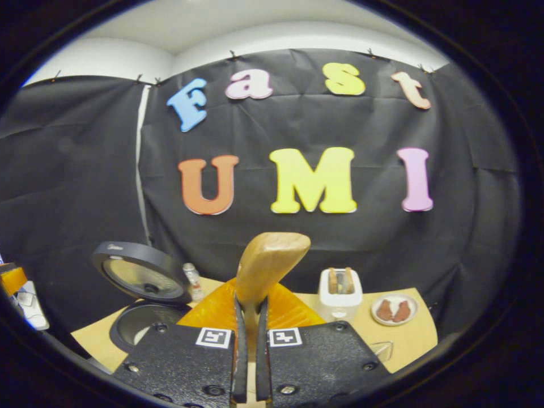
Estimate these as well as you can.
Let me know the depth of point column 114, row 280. 278 mm.
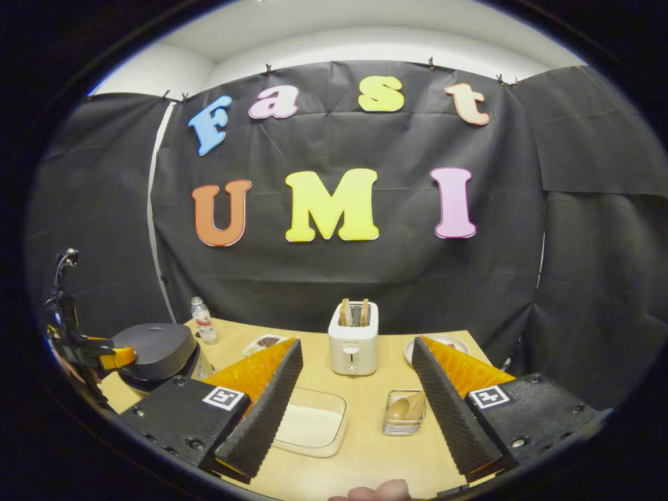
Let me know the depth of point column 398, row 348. 620 mm.
